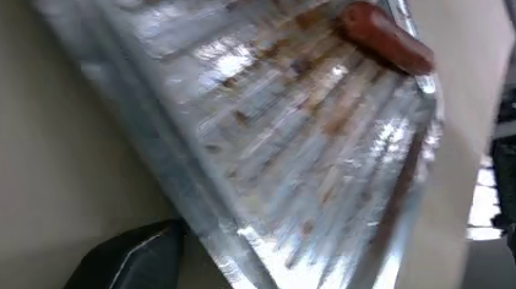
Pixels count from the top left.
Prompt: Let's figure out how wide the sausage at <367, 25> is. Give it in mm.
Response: 14 mm

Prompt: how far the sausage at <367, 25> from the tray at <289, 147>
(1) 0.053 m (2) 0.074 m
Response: 2

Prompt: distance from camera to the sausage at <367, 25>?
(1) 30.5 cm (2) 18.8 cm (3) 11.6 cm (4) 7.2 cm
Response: 2

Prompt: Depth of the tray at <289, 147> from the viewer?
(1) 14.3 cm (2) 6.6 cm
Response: 1

